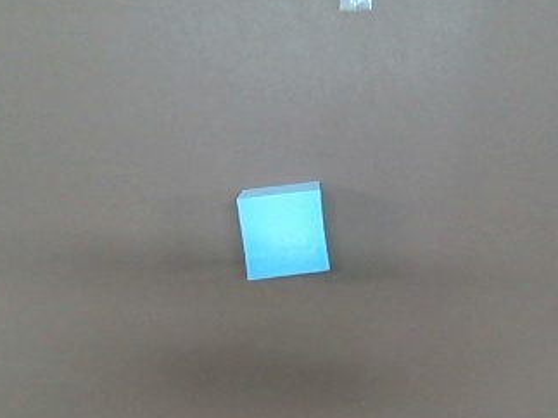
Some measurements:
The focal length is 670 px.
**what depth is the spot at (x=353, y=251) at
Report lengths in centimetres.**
54.5 centimetres.

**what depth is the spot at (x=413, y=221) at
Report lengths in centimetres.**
54.0 centimetres.

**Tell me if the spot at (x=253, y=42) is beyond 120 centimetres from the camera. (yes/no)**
No.

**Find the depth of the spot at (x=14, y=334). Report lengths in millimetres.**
560 millimetres.

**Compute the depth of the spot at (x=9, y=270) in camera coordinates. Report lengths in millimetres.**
552 millimetres.

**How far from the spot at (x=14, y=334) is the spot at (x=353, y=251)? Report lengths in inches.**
11.6 inches.

